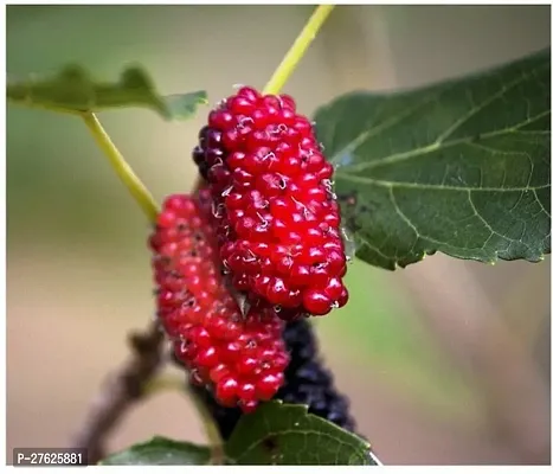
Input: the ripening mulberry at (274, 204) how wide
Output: 1.3 cm
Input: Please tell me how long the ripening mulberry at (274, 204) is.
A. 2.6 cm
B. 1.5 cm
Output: A. 2.6 cm
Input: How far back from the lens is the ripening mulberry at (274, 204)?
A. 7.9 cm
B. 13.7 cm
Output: B. 13.7 cm
